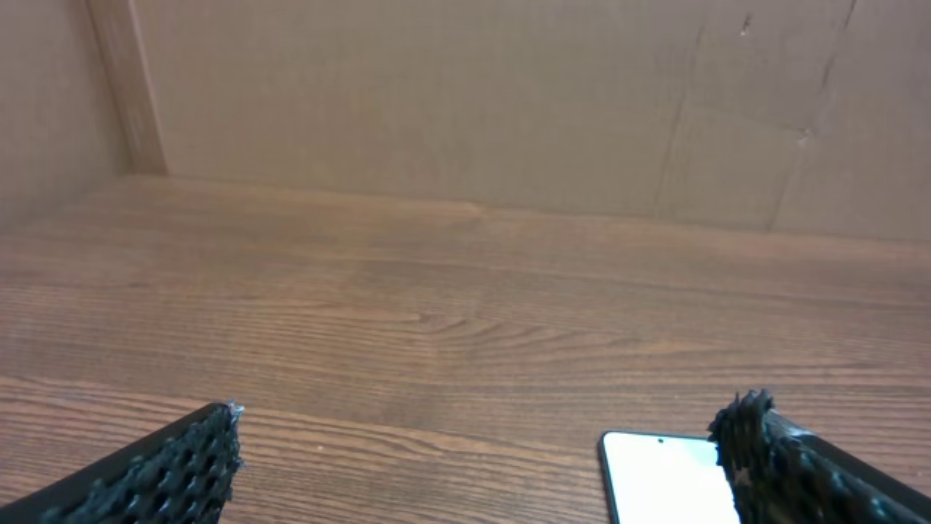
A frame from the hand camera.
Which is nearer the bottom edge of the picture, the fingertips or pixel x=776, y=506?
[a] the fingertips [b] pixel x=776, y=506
b
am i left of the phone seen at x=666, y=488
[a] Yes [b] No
a
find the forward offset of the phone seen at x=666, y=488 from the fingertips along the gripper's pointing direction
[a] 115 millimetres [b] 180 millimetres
a
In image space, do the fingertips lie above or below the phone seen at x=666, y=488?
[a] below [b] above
b
